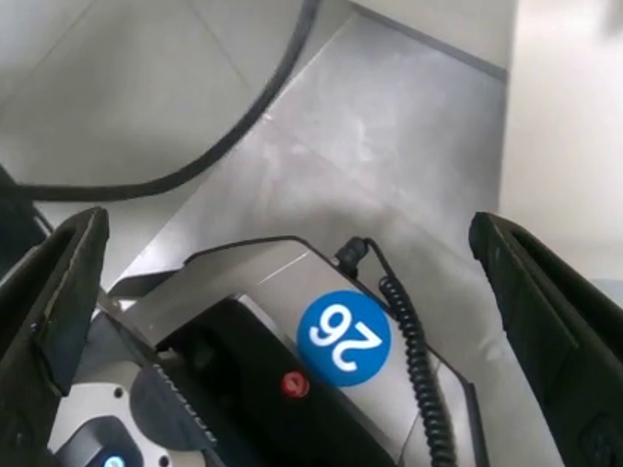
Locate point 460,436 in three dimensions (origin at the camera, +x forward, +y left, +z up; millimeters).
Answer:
(478, -141, -196)

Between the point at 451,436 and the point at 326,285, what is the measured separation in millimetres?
194

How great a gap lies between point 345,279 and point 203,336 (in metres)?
0.182

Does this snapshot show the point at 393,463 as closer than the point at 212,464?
No

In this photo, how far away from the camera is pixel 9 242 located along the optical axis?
40.7 cm

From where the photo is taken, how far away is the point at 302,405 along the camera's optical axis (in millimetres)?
504

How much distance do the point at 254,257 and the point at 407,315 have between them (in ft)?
0.638

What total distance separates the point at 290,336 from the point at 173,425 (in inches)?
9.36

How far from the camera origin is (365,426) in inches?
19.37

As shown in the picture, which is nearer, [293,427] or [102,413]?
[102,413]

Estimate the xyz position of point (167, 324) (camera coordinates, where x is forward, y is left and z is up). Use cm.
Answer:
(59.0, 18.3, -11.6)

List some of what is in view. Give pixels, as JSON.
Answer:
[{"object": "grey tiled floor", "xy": [421, 136]}]

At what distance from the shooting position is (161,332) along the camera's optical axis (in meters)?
0.587

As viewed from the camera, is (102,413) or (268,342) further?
(268,342)

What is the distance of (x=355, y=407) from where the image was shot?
501 mm

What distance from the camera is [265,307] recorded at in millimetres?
559

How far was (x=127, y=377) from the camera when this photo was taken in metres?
0.325

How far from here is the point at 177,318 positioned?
590 mm
